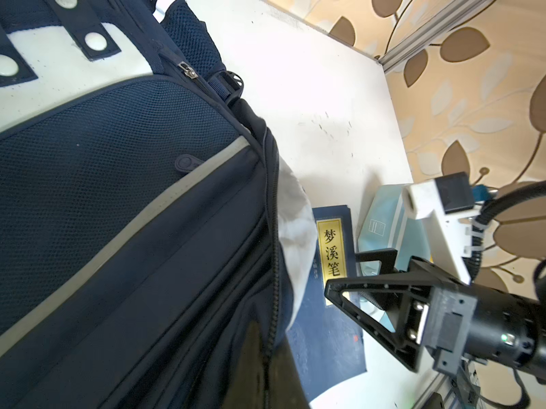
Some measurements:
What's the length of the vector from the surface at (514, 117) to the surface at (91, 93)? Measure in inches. 29.2
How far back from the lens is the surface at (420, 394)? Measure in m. 0.422
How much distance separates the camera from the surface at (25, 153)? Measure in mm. 132
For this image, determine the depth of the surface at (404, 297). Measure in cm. 19.1
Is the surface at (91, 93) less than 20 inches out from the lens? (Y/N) Y
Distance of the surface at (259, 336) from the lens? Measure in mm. 82
